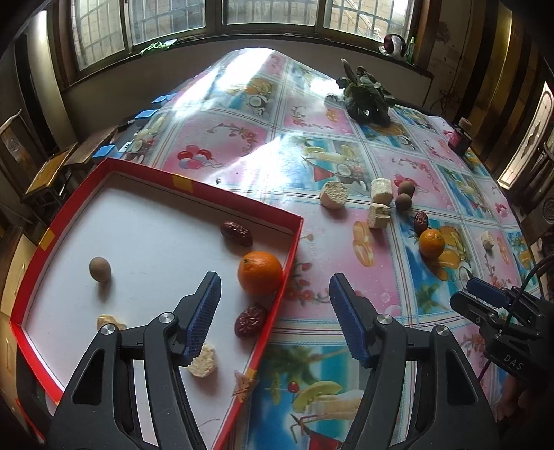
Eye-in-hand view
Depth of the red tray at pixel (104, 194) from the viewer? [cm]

Measured from the camera, the red tray at pixel (104, 194) is 20.4 cm away.

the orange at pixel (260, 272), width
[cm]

From the image, the width of the orange at pixel (260, 272) is estimated at 3.3 cm.

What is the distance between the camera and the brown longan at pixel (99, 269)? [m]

The z-distance from the camera to the brown longan at pixel (99, 269) is 0.136 m.

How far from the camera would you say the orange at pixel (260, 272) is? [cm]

From the viewpoint of this photo, the orange at pixel (260, 272) is 14.6 cm away.

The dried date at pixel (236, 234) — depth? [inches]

Relative to the camera, the dried date at pixel (236, 234) sits at a depth of 7.1 in.

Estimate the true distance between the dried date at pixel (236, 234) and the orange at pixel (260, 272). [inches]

A string stretched from the dried date at pixel (236, 234) to the orange at pixel (260, 272) would measure 1.9 in.

